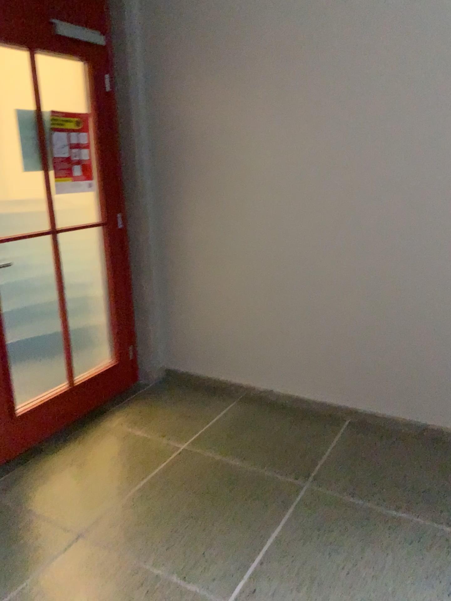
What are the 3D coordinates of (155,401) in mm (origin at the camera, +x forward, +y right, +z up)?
(3117, -433, -671)

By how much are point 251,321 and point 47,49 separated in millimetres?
1817

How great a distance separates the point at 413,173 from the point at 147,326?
1895 mm

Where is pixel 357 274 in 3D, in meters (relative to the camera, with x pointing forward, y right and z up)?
(2.66, 0.70, 0.10)

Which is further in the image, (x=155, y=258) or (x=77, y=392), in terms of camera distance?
(x=155, y=258)

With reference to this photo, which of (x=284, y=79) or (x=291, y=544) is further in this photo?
(x=284, y=79)

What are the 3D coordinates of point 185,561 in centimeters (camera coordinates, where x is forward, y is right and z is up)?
(184, -14, -98)

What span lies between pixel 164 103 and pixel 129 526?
7.58 ft

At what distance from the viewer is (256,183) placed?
2.83 meters

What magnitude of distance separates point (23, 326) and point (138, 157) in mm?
1261

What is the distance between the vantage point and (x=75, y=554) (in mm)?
1888

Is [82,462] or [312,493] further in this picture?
[82,462]

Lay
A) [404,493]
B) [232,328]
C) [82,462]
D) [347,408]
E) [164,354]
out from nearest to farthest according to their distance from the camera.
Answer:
1. [404,493]
2. [82,462]
3. [347,408]
4. [232,328]
5. [164,354]

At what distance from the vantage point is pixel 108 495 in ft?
7.26

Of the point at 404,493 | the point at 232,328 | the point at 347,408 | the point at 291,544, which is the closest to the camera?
the point at 291,544

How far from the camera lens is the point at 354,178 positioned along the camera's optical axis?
2.54 m

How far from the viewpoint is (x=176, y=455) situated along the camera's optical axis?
2508mm

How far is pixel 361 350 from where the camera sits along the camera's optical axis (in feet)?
9.02

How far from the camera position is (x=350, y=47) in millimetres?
2400

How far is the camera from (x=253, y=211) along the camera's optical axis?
113 inches

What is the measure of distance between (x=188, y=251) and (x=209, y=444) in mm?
1210

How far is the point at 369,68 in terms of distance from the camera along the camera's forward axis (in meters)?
2.38

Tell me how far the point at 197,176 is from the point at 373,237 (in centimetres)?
111
